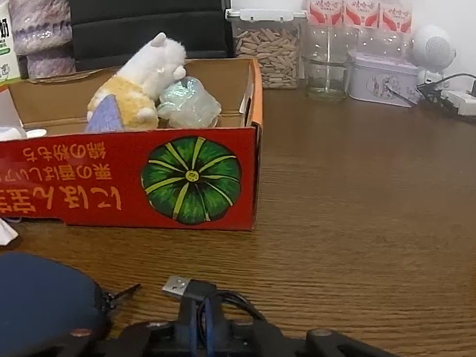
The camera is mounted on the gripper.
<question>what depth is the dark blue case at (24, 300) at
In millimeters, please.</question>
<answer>About 147 mm.</answer>
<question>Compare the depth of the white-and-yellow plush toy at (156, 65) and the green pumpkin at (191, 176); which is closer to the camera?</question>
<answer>The green pumpkin, it seems.</answer>
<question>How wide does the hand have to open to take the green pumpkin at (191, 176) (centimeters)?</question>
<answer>5.7 cm, roughly.</answer>
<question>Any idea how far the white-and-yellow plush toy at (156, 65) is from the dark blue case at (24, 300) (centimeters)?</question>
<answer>Around 26.4 cm, point to point.</answer>
